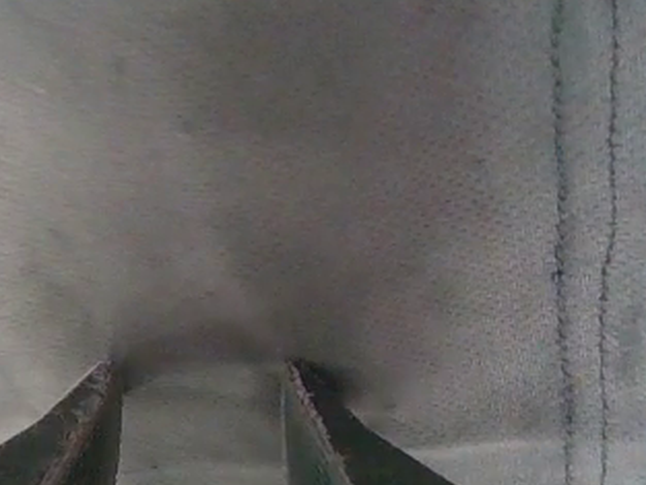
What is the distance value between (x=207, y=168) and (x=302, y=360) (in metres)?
0.04

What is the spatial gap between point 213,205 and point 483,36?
1.86 inches

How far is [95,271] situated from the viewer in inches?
5.52

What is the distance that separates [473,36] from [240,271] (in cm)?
5.3

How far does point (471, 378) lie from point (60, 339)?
76mm

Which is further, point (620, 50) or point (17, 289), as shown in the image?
point (17, 289)

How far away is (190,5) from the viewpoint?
112 millimetres

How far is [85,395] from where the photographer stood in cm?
12.0

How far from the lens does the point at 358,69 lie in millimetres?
114

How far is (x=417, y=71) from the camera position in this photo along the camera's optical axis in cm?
11.4

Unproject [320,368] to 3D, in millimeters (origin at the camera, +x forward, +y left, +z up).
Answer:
(146, 1, -23)

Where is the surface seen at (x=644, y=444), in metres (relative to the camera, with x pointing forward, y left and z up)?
(0.144, -0.054, -0.034)

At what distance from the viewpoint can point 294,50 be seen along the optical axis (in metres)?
0.11

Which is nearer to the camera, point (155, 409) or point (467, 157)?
point (467, 157)

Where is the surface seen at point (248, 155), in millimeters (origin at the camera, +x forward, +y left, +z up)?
(123, 12, 13)

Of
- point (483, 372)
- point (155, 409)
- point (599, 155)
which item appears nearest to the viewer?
point (599, 155)

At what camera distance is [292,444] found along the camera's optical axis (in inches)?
5.30

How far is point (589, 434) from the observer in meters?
0.14

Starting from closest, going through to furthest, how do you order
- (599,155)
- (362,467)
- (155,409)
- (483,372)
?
(362,467)
(599,155)
(483,372)
(155,409)

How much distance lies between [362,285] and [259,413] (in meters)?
0.04

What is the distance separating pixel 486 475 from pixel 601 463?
20 millimetres

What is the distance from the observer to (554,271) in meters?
0.13

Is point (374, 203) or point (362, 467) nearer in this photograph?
point (362, 467)
